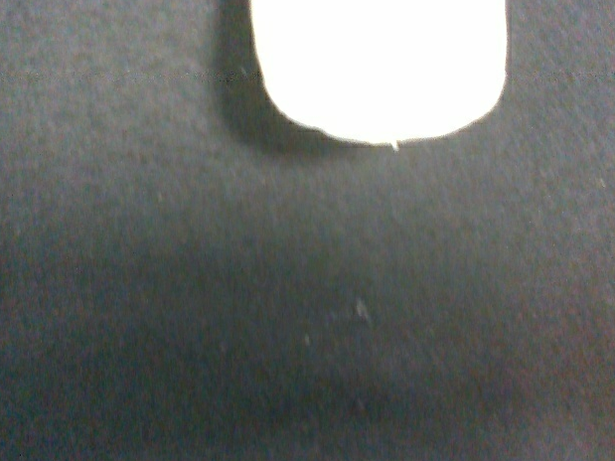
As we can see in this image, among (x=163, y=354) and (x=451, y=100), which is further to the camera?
(x=163, y=354)

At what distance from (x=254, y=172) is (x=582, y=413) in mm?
86

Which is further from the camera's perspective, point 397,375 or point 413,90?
point 397,375

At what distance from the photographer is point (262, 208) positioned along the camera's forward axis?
13.0 cm

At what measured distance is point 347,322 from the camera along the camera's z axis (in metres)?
0.129

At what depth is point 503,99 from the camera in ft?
0.423

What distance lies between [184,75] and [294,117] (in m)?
0.036

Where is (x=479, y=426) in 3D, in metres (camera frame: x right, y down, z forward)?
(0.036, 0.042, 0.129)

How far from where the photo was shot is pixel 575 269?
0.423 ft

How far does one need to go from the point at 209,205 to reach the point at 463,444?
74 mm

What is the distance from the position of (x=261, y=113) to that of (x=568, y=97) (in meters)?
0.065

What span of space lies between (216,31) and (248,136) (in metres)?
0.023

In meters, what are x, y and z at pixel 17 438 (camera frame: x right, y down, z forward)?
(-0.062, 0.044, 0.130)

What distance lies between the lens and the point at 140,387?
0.130 meters

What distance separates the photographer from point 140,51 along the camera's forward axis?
13.0 centimetres

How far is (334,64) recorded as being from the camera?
105 millimetres

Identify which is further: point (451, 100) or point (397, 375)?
point (397, 375)

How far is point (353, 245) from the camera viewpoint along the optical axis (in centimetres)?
12.9

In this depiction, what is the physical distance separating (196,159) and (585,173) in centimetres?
8.3

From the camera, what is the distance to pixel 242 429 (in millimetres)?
130

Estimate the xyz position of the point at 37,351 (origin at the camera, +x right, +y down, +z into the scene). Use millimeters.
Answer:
(-58, 26, 130)
